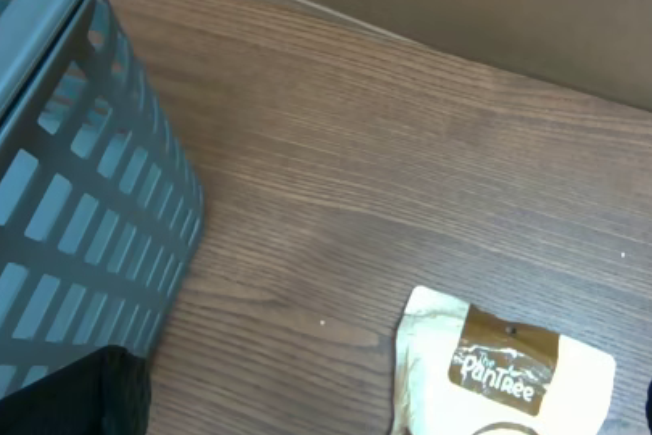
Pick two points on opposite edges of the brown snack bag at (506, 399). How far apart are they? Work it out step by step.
Physical size ≈ 14.9 cm
Edge pixels: (395, 383), (606, 415)
Size in the image = sqrt((606 - 395)^2 + (415 - 383)^2) = 213 px
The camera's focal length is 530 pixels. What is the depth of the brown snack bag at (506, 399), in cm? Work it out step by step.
Depth = focal length * physical size / size in the image = 530 * 14.9 / 213 = 37.1 cm
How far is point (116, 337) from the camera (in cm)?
28.6
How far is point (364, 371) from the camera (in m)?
0.381
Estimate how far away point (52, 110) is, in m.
0.198
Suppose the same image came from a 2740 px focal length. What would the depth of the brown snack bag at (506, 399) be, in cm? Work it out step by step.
Depth = focal length * physical size / size in the image = 2740 * 14.9 / 213 = 191.7 cm
